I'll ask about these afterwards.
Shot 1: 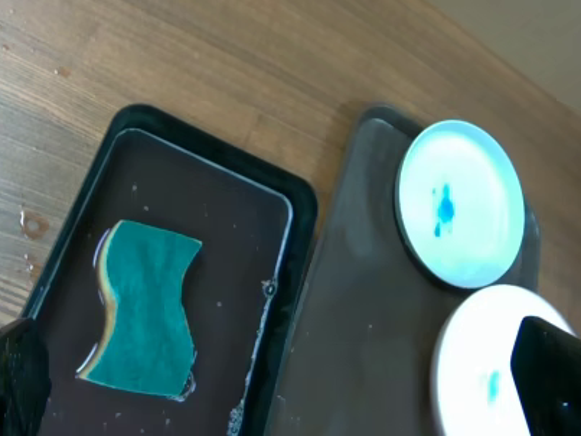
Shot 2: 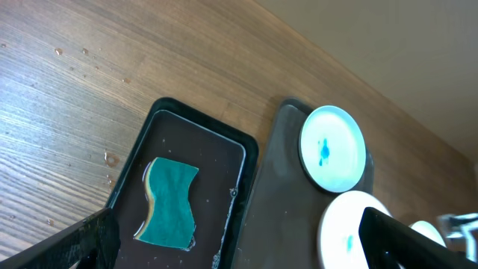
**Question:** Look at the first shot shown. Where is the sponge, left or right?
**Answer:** left

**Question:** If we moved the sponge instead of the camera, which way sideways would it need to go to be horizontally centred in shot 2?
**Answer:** right

